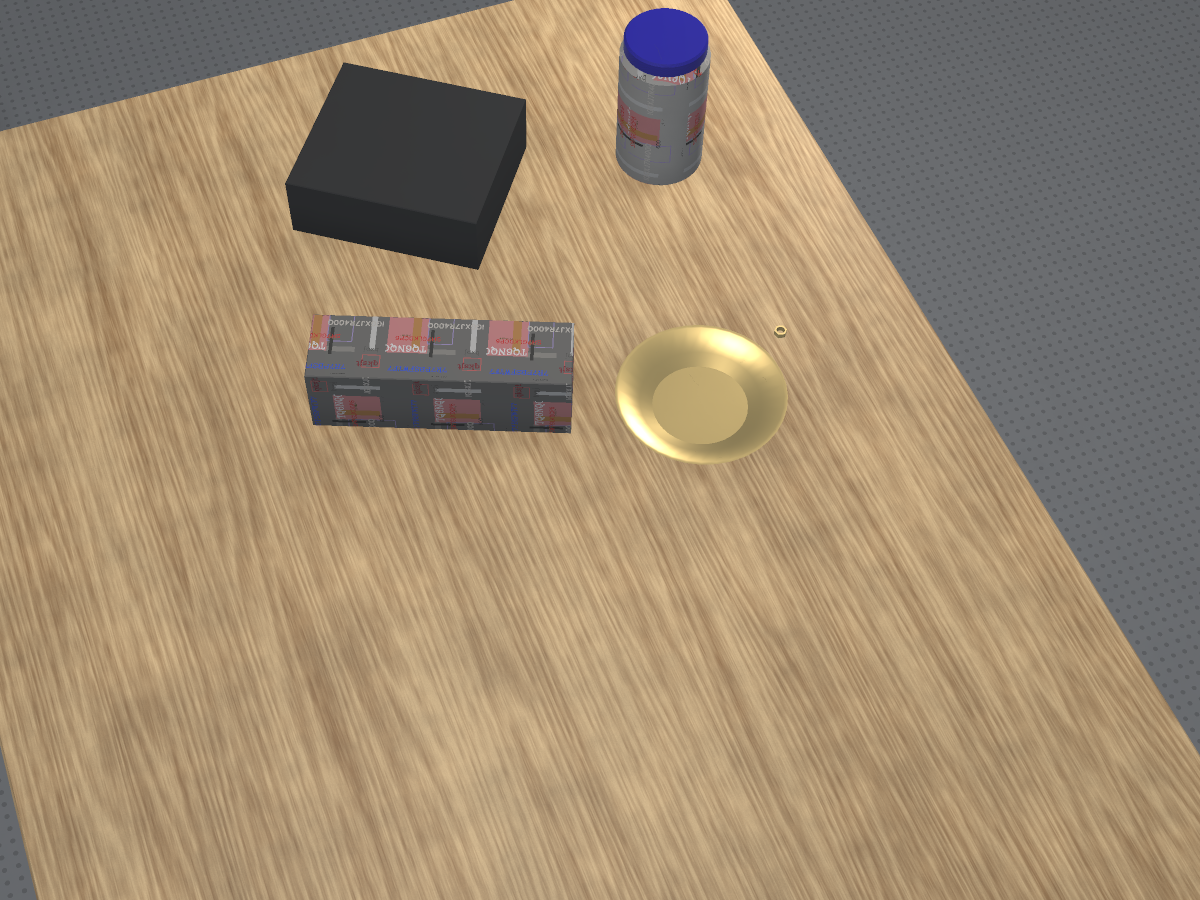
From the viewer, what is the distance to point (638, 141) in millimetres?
1667

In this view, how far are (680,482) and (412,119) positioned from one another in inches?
16.45

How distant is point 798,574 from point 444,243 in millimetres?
429

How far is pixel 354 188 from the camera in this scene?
162.1 cm

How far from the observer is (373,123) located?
5.462ft

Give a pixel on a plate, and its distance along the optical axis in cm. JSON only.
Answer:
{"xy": [701, 394], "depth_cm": 157.5}

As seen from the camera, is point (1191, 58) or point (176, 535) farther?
point (1191, 58)

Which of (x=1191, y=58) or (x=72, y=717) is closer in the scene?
(x=72, y=717)

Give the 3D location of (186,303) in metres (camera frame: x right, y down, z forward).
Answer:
(-0.356, -0.126, 1.625)

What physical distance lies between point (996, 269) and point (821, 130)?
13.98 inches

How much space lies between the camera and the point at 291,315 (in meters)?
1.619

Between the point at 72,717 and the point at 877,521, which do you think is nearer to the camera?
the point at 72,717

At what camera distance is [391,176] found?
163.0cm

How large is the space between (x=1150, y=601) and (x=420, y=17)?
143.2 centimetres

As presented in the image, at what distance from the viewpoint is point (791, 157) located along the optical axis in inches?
68.33

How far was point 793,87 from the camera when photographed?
2.892 m

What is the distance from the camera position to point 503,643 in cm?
144.2

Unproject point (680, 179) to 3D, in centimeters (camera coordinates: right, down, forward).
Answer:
(7.3, -24.5, 170.6)
